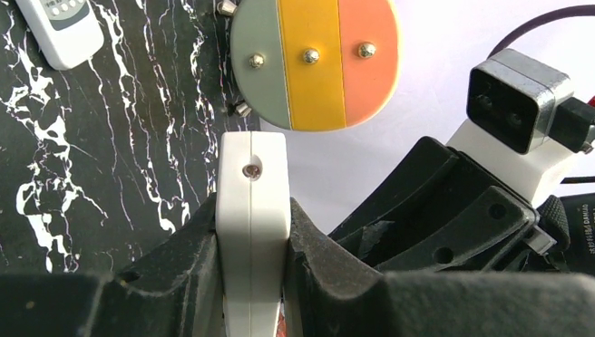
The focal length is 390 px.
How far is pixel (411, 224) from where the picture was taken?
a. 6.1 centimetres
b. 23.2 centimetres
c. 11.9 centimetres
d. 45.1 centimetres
b.

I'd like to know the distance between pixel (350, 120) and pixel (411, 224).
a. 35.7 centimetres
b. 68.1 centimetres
a.

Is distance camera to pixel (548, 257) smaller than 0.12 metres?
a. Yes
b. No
b.

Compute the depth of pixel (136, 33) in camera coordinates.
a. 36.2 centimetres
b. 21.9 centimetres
a.

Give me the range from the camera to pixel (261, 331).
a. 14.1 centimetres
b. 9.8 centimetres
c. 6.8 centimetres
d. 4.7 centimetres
a.

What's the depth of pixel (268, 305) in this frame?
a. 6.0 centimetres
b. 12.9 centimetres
b.

